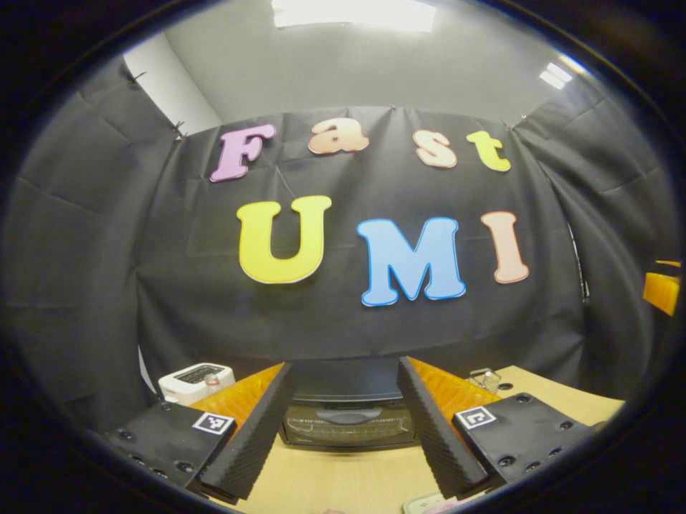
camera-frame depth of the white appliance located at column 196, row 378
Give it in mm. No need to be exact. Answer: The camera is 425 mm from the white appliance located at column 196, row 378.
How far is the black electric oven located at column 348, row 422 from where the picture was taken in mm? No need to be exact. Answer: About 310 mm.
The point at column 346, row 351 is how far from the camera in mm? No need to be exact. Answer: The depth is 673 mm.
